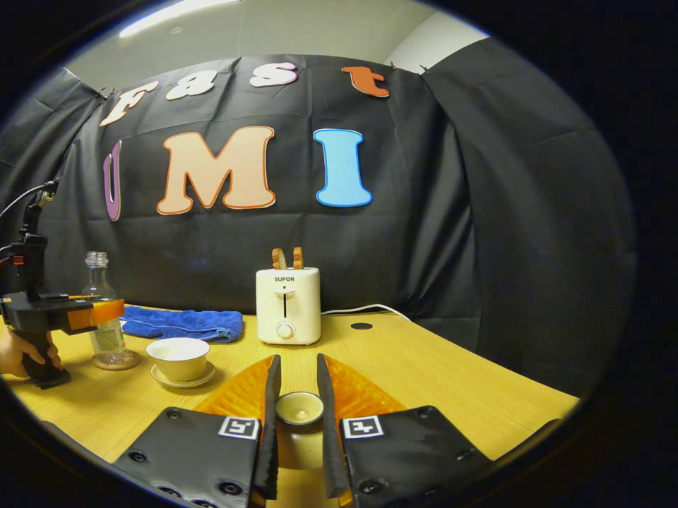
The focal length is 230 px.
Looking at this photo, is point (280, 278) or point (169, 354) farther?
point (280, 278)

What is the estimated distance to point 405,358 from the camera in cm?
34.9

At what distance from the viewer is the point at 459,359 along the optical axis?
12.26 inches

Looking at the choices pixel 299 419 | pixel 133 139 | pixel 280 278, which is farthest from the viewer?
pixel 133 139

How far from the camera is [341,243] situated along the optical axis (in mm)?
661

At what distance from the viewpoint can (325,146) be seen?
65.3 centimetres

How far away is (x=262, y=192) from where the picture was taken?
0.612m

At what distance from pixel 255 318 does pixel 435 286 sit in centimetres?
57.9

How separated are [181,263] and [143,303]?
0.859 feet

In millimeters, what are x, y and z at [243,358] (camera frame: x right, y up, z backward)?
(-164, -214, -335)

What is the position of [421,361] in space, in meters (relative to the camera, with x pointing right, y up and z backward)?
(0.151, -0.204, -0.329)

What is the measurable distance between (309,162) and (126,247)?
704 millimetres

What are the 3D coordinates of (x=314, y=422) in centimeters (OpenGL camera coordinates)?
(-0.7, -9.2, -8.0)

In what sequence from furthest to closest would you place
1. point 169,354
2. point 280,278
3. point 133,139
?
point 133,139 > point 280,278 > point 169,354

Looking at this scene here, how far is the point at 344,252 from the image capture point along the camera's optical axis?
0.663m

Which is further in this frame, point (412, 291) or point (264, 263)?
point (412, 291)

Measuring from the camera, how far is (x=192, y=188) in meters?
0.552

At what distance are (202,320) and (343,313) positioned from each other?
0.419 m

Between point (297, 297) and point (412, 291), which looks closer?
point (297, 297)

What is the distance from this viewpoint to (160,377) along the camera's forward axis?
7.37 inches

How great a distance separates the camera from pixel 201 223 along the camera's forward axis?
57.3cm

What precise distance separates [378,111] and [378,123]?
0.084m

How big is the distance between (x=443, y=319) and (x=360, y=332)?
1.159 feet
